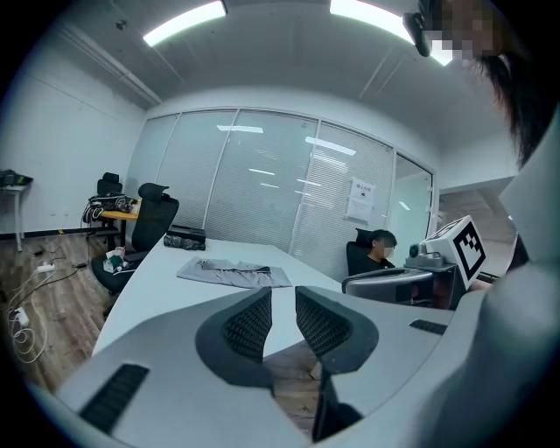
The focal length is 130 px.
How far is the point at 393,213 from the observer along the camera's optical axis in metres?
1.437

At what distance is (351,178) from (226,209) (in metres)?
1.516

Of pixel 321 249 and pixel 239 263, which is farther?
pixel 321 249

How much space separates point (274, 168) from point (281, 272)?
115.5 centimetres

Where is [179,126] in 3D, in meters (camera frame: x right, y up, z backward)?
(-1.551, 1.492, -1.465)

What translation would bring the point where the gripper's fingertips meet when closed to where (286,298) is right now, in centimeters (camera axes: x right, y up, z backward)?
(1.6, -25.6, -38.5)

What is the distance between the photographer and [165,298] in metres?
0.291

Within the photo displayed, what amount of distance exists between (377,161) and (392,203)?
57.3cm

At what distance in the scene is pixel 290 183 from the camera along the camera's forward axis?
1437 millimetres

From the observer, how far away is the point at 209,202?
1487mm

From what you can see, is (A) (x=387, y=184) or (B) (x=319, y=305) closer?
(B) (x=319, y=305)

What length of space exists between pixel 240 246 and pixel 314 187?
3.273ft

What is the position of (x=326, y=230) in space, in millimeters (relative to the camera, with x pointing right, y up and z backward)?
(519, -84, -1435)

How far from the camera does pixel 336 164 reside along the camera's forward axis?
1.409 metres

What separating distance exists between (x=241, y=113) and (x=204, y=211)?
1395mm

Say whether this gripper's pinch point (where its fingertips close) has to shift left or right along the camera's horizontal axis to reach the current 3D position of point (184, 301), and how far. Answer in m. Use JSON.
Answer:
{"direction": "left", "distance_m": 0.303}

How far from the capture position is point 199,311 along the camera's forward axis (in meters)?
0.060

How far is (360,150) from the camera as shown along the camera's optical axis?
1.389 metres

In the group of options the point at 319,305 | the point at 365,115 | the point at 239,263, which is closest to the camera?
the point at 319,305

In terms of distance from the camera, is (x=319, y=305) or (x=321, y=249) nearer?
(x=319, y=305)

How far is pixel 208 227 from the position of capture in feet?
4.923

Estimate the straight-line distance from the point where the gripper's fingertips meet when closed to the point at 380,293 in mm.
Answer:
105

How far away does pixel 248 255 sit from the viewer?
2.956ft

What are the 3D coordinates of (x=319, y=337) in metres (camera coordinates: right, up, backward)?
(0.025, -0.073, -0.067)

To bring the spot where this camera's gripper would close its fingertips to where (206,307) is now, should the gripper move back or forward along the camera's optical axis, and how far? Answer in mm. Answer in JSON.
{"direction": "back", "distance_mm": 44}

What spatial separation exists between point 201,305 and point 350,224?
1.602 meters

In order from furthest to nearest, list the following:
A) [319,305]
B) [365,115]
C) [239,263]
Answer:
[365,115] > [239,263] > [319,305]
